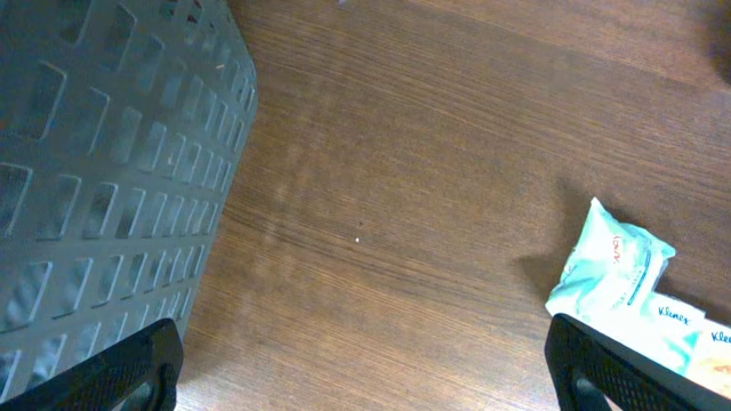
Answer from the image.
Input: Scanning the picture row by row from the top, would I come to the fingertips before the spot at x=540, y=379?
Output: yes
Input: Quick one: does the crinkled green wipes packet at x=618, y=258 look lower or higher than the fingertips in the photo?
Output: higher
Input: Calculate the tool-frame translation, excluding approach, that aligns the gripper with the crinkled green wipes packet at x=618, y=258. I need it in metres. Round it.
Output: 0.21 m right, then 0.10 m down
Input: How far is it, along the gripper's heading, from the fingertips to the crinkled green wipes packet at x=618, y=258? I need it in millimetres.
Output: approx. 184 mm
